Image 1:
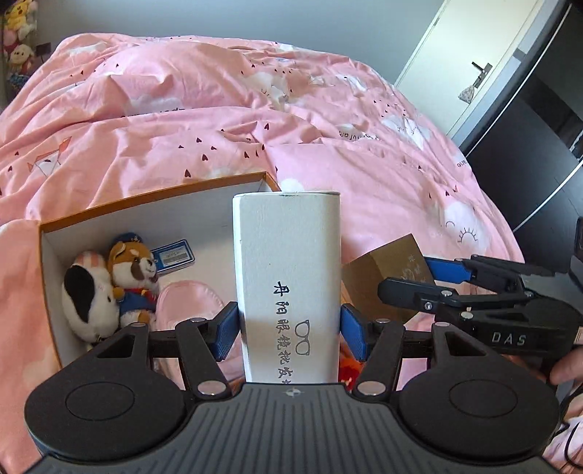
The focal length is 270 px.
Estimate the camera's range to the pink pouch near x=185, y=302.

From the viewpoint of this photo, the pink pouch near x=185, y=302 is 27.3 cm away.

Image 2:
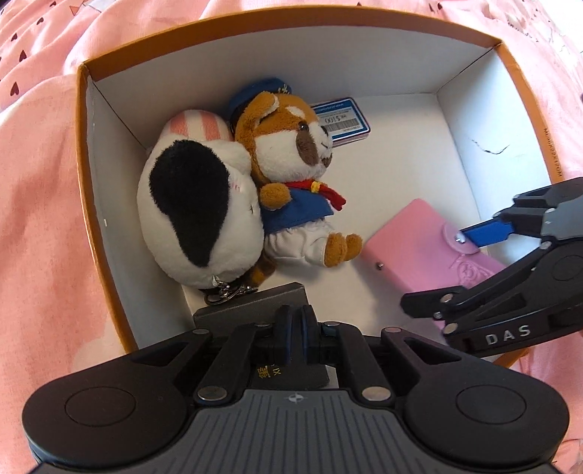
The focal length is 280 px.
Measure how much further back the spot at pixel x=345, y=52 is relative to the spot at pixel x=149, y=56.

In this image, the spot at pixel x=345, y=52 is behind the spot at pixel x=149, y=56 by roughly 5.1 cm.

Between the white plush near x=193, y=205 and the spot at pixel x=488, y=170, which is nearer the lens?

From the camera's viewpoint, the closer of the spot at pixel x=488, y=170 and the white plush near x=193, y=205 is the white plush near x=193, y=205.

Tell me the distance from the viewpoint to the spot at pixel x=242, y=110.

The z-distance from the camera to the spot at pixel x=242, y=110 is 15.8 cm.

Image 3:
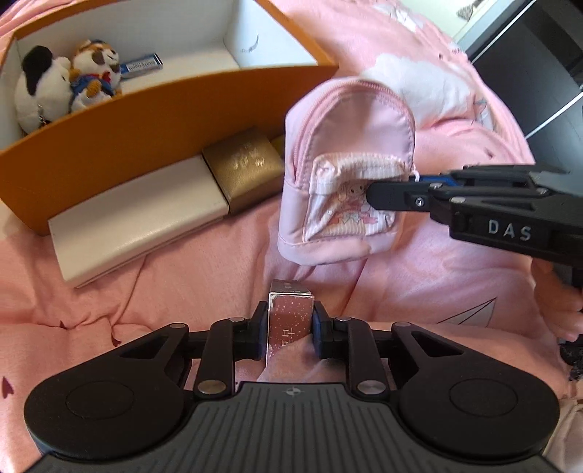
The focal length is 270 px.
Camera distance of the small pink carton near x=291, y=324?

The camera is separated from the small pink carton near x=291, y=324 by 12.7 cm.

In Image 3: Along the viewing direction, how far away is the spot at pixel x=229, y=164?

The camera is separated from the spot at pixel x=229, y=164 by 21.8 cm.

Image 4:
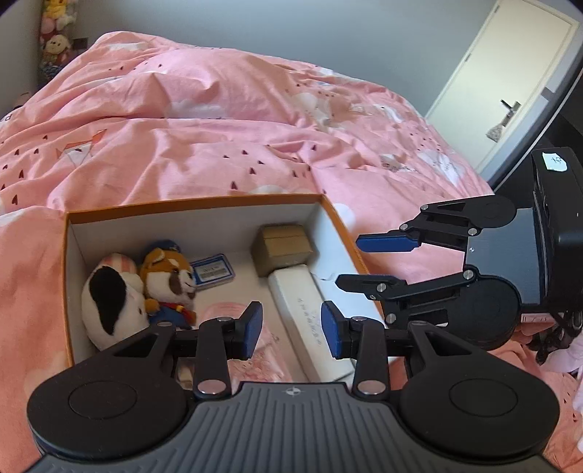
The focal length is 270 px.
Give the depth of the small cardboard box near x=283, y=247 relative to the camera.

As far as I can tell, the small cardboard box near x=283, y=247 is 33.1 cm from the camera.

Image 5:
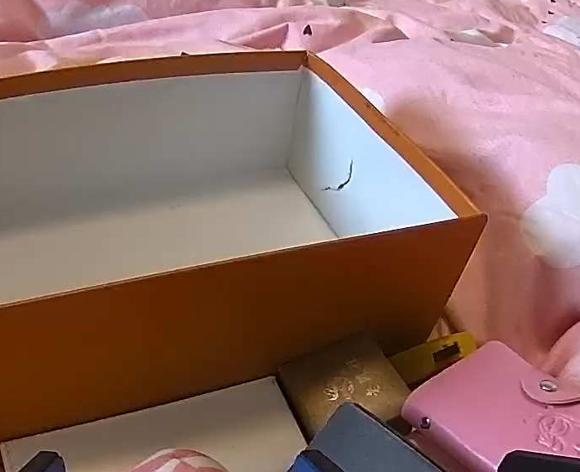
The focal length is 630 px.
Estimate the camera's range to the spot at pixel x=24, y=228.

In camera coordinates, the spot at pixel x=24, y=228 has a depth of 42.5 cm.

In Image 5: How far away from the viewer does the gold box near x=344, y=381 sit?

The gold box near x=344, y=381 is at a depth of 32.9 cm.

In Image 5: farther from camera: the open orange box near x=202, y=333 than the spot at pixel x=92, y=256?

No

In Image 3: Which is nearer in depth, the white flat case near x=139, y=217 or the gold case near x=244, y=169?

Checking the white flat case near x=139, y=217 against the gold case near x=244, y=169, the one with less depth is the white flat case.

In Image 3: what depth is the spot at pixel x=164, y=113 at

Relative to the camera, the spot at pixel x=164, y=113 sits at a depth of 15.3 cm.

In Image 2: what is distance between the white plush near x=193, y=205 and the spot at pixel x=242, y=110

The direct distance between the white plush near x=193, y=205 and the spot at pixel x=242, y=110 works out to 8.2 cm.

